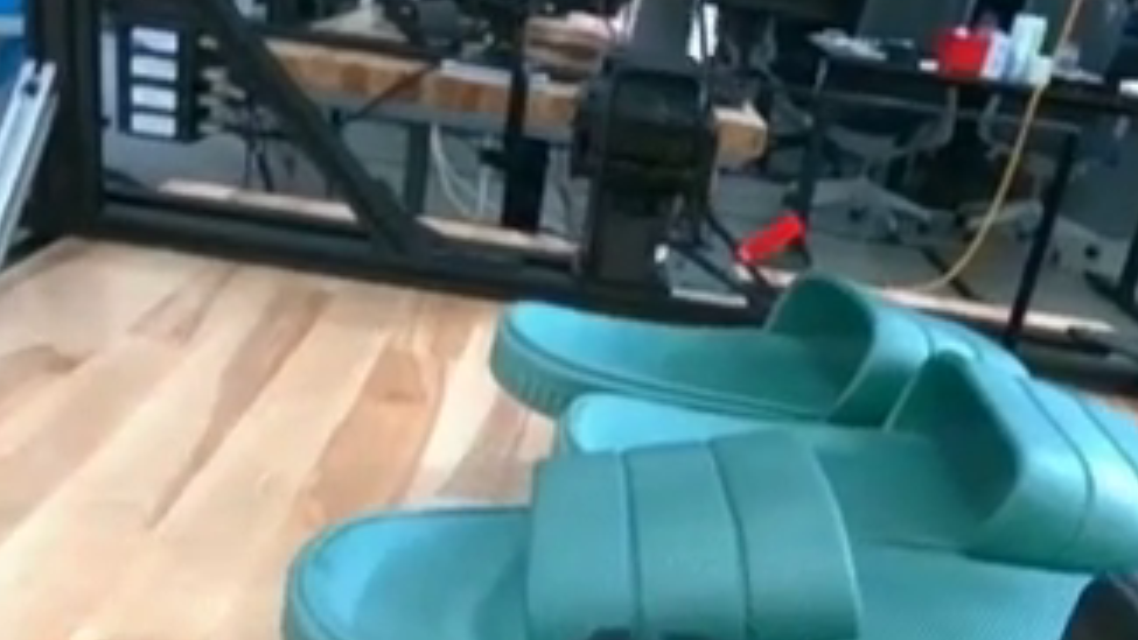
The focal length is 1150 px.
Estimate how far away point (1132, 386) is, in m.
0.751
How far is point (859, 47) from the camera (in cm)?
420.1
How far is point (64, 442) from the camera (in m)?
0.482
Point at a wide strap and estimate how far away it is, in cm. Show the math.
Pixel: (873, 333)
Edge pixels: (866, 423), (910, 309)
Span in the image = sqrt((910 - 866)^2 + (423 - 309)^2) = 122 px
Real span: about 4.9 cm
Distance = focal length * real span / span in the image = 1150 * 4.9 / 122 = 46.2 cm
